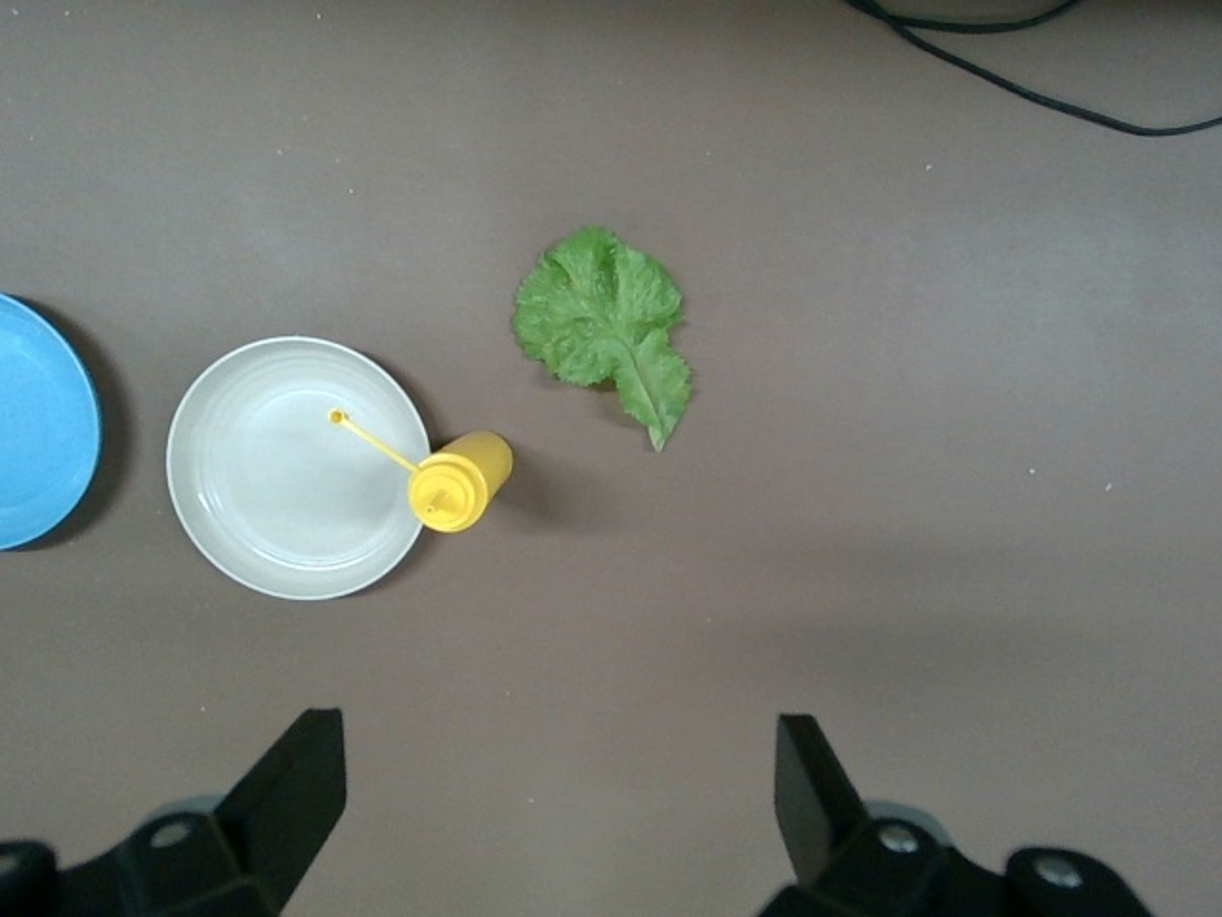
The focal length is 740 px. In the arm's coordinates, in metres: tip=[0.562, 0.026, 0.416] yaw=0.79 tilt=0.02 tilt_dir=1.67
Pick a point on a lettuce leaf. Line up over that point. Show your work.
Lettuce leaf: at (600, 304)
Spot straight below the gripper: (591, 483)
Gap right in the picture ≈ 0.009 m
Gap up in the picture ≈ 0.136 m
Picture right, in the arm's axes = (cos(yaw), sin(yaw)) = (cos(0.79), sin(0.79)) = (0.704, 0.710)
Picture up, in the arm's axes = (-sin(yaw), cos(yaw)) = (-0.710, 0.704)
Move = gap right × picture right + gap up × picture up = 0.009 × (0.704, 0.710) + 0.136 × (-0.710, 0.704) = (-0.090, 0.102) m
Goal = tip + move = (0.562, 0.026) + (-0.090, 0.102) = (0.472, 0.128) m
Distance to move = √((-0.090)² + 0.102²) = 0.136 m
Lined up to begin with (within 0.02 m)? 0.136 ≥ 0.02, so no
